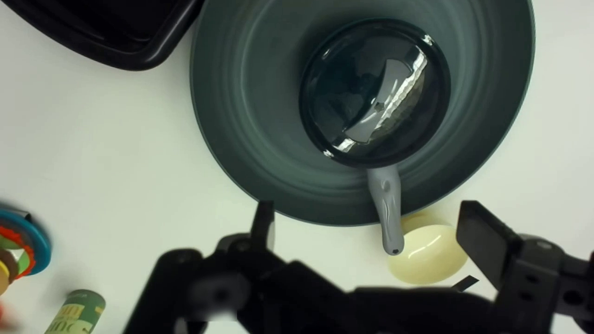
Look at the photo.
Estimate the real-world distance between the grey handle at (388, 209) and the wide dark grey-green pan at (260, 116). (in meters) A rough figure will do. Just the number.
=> 0.14
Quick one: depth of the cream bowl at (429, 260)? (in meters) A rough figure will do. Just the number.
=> 0.35
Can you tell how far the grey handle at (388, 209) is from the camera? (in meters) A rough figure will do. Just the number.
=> 0.30
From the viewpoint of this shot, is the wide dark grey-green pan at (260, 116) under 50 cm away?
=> Yes.
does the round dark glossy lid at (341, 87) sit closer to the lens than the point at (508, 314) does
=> No.
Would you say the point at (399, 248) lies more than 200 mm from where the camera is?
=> Yes.
